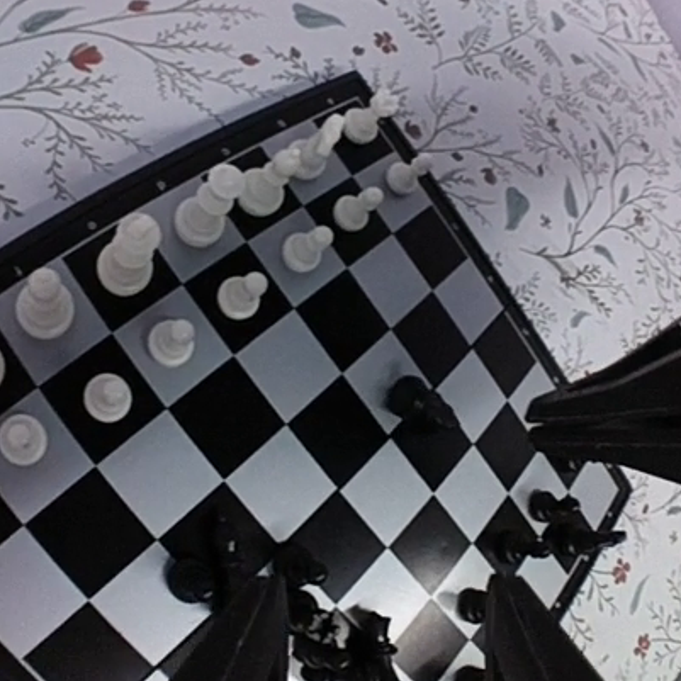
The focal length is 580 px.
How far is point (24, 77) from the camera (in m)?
0.195
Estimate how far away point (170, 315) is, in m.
0.193
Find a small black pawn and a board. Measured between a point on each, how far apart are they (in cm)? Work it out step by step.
Small black pawn: pixel (415, 401), depth ≈ 23.9 cm
Board: pixel (272, 433), depth ≈ 20.3 cm
Offset across the image ≈ 5.3 cm
Depth offset = 23.9 - 20.3 = 3.6 cm
Straight-line distance = √(offset across the image² + depth offset²) = √(5.3² + 3.6²) = 6.4 cm
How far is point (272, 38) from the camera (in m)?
0.271
